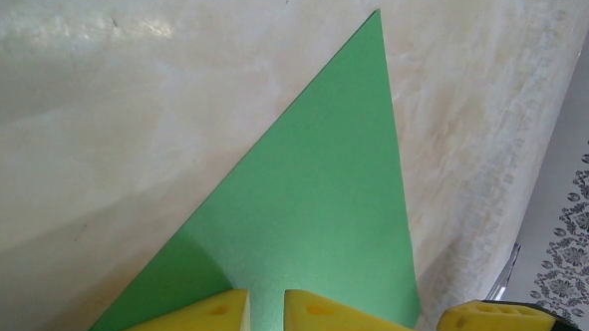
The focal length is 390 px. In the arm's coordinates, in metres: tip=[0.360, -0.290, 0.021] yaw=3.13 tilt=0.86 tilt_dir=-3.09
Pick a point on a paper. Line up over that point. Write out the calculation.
Paper: at (330, 192)
Where the gripper would land: (251, 297)
Offset right in the image ~ 0.032 m
Offset up in the image ~ 0.017 m
Image right, in the arm's axes = (cos(yaw), sin(yaw)) = (cos(3.13), sin(3.13)) = (-1.000, 0.012)
Image up, in the arm's axes = (-sin(yaw), cos(yaw)) = (-0.012, -1.000)
Move = offset right * image right + offset up * image up = 0.032 * (-1.000, 0.012) + 0.017 * (-0.012, -1.000) = (-0.032, -0.017) m
New position = tip + move = (0.360, -0.290) + (-0.032, -0.017) = (0.328, -0.307) m
Length of the move = sqrt((-0.032)**2 + (-0.017)**2) = 0.036 m
Lined up before moving (within 0.02 m)? 0.036 >= 0.02, so no
